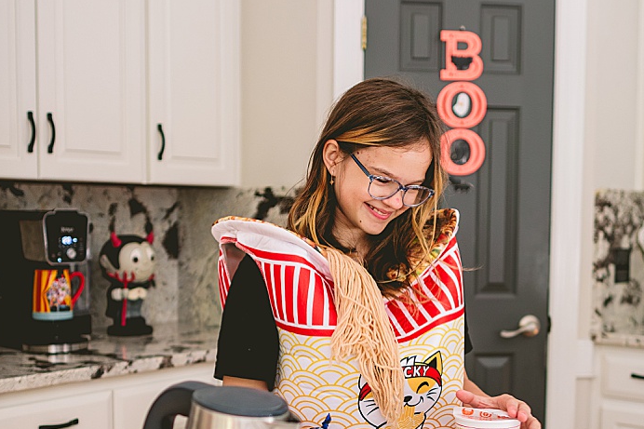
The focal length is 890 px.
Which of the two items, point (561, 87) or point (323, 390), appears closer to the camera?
point (323, 390)

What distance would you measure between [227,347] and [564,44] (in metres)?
2.18

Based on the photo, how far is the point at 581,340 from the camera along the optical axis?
3.21 m

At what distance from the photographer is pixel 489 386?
3187 mm

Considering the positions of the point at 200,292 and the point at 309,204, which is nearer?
the point at 309,204

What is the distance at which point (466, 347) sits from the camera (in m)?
1.75

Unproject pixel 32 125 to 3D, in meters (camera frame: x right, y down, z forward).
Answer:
(-0.87, -0.26, 2.75)

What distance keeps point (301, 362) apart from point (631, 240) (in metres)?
2.28

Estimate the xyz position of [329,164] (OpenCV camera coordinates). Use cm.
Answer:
(2, -9, 164)

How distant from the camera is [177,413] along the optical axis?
98 centimetres

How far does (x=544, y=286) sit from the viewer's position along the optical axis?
3.22 m

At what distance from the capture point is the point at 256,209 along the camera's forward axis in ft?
10.8

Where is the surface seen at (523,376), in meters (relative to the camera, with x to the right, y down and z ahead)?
(0.74, 0.60, 3.20)

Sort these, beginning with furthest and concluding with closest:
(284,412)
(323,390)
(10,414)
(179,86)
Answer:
(179,86) → (10,414) → (323,390) → (284,412)

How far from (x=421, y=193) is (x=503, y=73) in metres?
1.75

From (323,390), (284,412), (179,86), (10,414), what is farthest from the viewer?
(179,86)

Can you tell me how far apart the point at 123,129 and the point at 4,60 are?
0.43 m

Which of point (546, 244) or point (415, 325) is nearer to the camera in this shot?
point (415, 325)

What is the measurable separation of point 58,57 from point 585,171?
185 cm

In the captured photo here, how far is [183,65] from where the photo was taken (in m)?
3.12

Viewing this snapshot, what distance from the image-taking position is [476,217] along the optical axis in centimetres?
320

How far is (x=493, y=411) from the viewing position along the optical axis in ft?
4.53

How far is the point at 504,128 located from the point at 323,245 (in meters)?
1.79
